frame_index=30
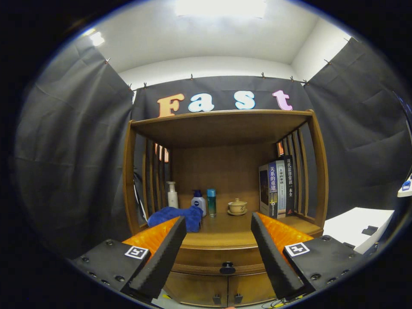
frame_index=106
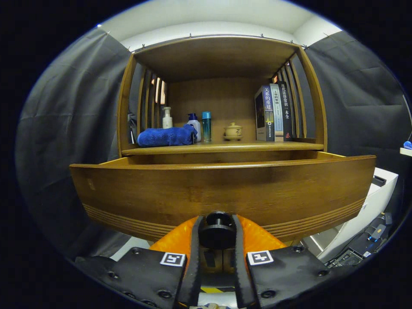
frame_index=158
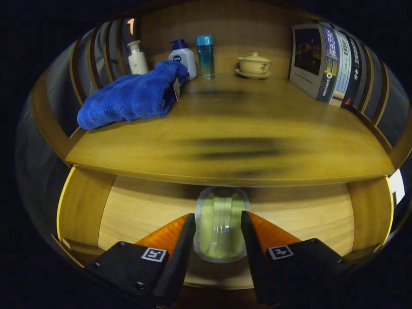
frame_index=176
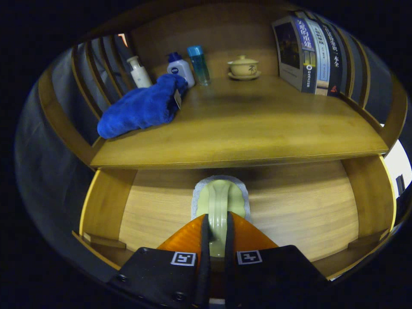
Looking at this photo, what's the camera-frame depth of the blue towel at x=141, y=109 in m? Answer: Close to 0.201 m.
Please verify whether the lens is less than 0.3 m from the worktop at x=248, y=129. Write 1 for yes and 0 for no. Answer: 1
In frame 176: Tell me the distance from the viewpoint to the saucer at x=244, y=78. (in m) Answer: Roughly 0.297 m from the viewpoint.
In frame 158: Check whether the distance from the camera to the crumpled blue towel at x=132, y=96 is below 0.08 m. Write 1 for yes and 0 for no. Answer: 0
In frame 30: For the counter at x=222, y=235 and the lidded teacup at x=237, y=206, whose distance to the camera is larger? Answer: Farther: the lidded teacup
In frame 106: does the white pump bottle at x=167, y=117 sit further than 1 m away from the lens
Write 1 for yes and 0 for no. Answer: 0
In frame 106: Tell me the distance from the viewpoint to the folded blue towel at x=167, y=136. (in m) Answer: Around 0.398 m.
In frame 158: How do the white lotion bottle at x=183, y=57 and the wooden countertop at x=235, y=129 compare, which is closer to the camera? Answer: The wooden countertop, it seems.
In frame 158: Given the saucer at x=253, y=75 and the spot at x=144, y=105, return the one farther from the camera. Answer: The farther one is the saucer at x=253, y=75.
